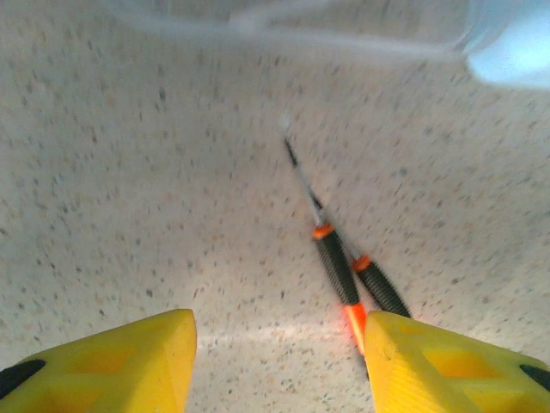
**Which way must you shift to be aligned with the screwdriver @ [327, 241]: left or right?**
right

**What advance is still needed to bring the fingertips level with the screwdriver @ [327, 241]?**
8 cm

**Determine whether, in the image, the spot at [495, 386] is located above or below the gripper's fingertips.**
below

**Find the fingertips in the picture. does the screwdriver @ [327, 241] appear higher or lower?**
higher

